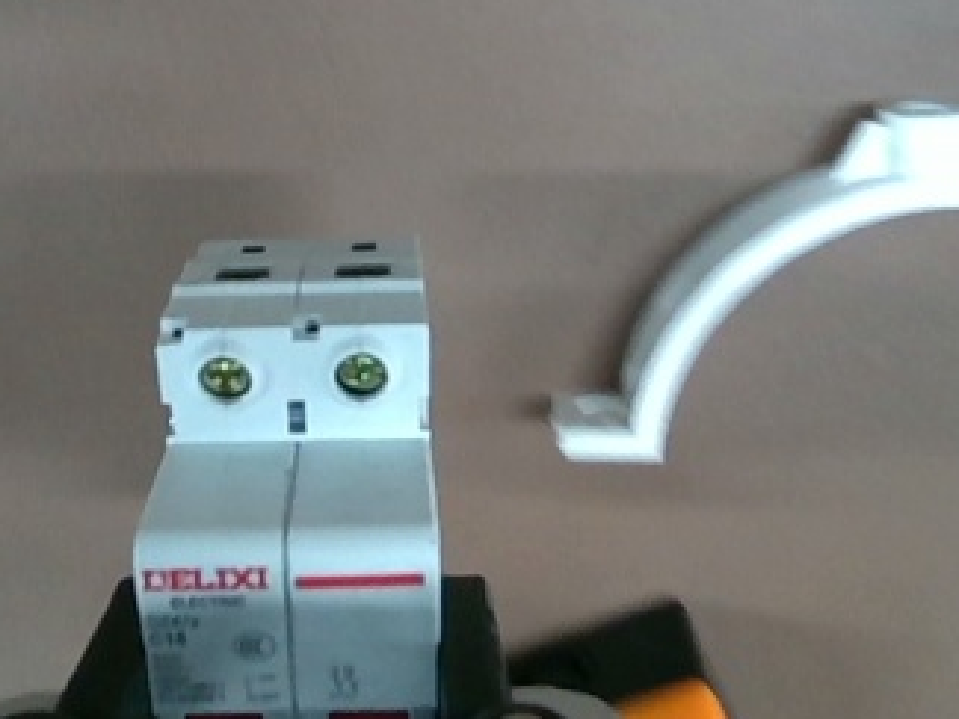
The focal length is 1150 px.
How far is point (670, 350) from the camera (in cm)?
23.9
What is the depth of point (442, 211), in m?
0.253
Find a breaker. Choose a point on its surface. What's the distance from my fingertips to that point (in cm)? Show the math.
Where the fingertips would meet: pixel (301, 637), depth ≈ 16.4 cm
Breaker: pixel (288, 554), depth ≈ 13.3 cm
Forward = object depth - fingertip depth = 13.3 - 16.4 = -3.1 cm
Right of the fingertips ≈ 0.1 cm
Down from the fingertips ≈ -2.1 cm
Distance = sqrt(forward^2 + right^2 + down^2) = sqrt((-3.1)^2 + 0.1^2 + (-2.1)^2) = 3.7 cm
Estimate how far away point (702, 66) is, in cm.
23.9
